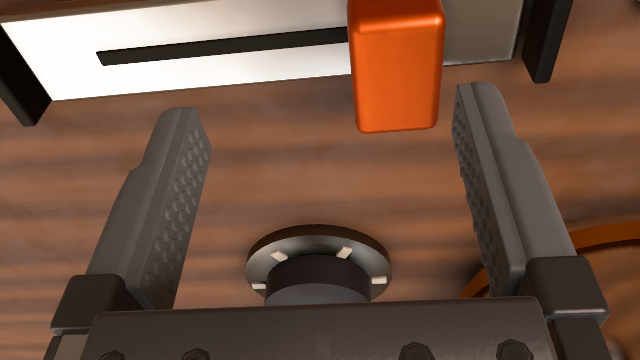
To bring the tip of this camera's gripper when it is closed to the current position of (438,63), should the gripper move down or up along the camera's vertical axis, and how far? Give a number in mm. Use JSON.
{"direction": "up", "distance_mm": 27}

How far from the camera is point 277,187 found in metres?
0.314

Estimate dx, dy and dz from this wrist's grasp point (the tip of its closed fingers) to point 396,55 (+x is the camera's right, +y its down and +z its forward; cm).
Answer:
(2.7, -3.0, 4.5)

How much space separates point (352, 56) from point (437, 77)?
0.035 m

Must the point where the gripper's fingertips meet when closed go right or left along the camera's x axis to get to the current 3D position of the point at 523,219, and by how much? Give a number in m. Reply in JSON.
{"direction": "right", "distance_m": 0.037}

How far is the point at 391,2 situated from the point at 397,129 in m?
0.053

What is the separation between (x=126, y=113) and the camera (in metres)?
0.269

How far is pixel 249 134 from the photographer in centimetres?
27.9

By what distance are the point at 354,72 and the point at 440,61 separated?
0.108 ft

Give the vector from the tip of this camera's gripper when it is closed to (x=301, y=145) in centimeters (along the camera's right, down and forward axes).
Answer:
(-1.3, -0.4, 15.6)

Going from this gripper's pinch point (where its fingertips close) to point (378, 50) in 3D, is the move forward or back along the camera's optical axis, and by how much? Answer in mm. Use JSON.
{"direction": "forward", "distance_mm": 44}

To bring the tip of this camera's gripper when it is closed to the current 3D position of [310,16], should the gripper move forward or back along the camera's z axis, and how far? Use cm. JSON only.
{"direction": "forward", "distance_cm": 7.9}

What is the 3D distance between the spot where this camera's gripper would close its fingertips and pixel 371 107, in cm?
6.8

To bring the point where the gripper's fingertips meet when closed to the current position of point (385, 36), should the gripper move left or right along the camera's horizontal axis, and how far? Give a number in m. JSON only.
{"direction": "right", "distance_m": 0.022}

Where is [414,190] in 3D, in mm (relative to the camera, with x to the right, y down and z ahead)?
(64, 7, 314)

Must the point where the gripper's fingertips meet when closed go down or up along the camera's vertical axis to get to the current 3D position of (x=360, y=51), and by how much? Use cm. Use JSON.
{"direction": "up", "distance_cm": 3.1}

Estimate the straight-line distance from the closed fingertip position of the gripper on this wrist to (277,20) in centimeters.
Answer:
10.0

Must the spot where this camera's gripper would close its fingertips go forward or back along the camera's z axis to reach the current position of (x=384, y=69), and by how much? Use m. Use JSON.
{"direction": "forward", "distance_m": 0.050}

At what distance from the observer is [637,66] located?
23.8 centimetres

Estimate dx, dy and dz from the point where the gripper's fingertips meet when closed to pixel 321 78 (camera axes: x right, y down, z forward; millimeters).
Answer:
(-1, -37, 119)
